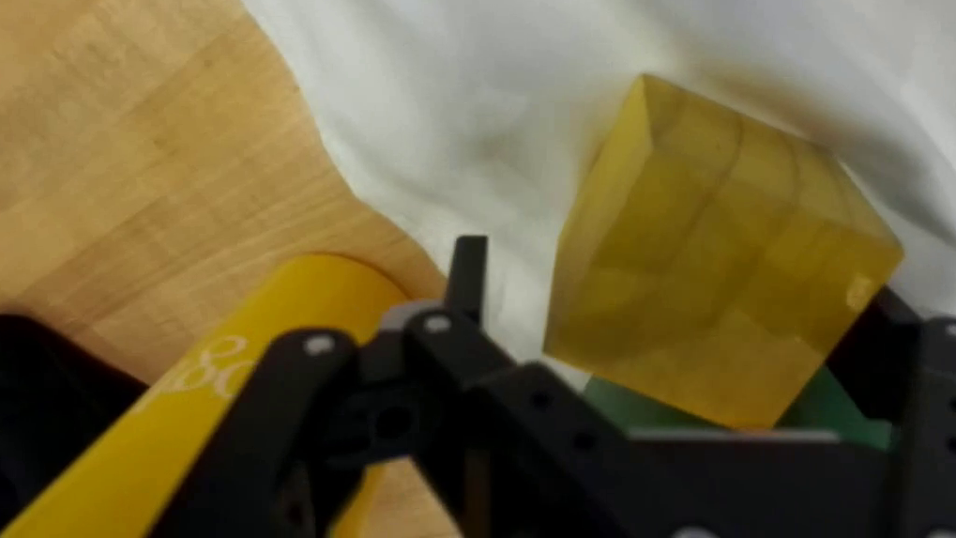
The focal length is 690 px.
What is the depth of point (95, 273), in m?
0.254
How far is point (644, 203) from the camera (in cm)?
12.0
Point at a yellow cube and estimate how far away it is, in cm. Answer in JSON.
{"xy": [722, 247], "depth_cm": 12.1}
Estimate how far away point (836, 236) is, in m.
0.119
